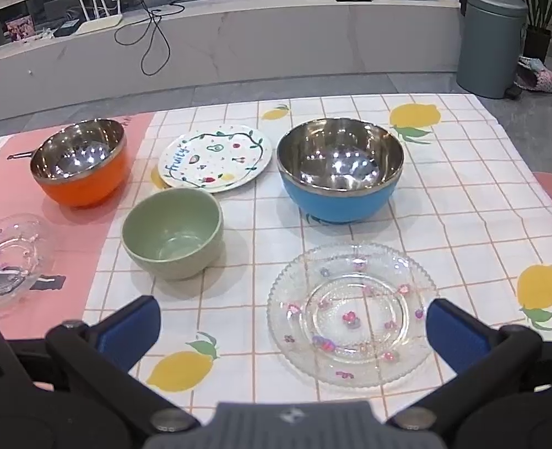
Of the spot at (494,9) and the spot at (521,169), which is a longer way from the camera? spot at (494,9)
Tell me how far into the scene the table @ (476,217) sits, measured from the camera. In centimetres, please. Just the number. 42.3
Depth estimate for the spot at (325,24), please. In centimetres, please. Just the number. 144.9
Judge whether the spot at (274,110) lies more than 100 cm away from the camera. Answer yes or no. no
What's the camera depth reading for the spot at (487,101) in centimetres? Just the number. 140.0
